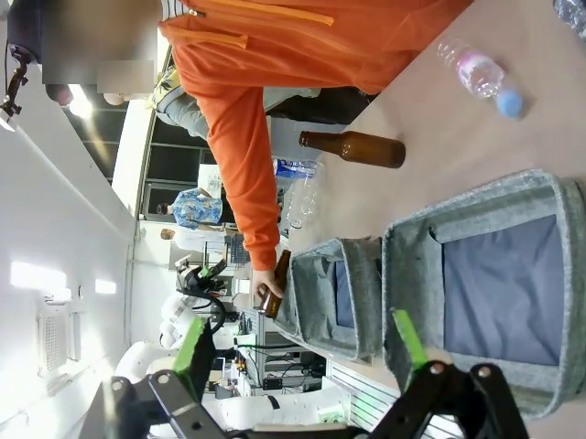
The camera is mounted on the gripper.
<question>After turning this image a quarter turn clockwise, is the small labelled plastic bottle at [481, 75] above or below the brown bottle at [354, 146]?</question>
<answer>Below.</answer>
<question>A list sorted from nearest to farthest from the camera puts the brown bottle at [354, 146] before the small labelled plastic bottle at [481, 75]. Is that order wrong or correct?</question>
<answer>Wrong.</answer>
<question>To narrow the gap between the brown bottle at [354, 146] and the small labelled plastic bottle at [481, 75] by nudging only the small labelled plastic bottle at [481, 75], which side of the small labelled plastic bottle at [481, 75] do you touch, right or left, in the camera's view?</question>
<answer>Right.</answer>
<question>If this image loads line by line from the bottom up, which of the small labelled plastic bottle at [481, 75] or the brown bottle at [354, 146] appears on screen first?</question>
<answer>The brown bottle.</answer>
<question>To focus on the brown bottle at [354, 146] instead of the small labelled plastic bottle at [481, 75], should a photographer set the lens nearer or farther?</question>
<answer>Farther.</answer>
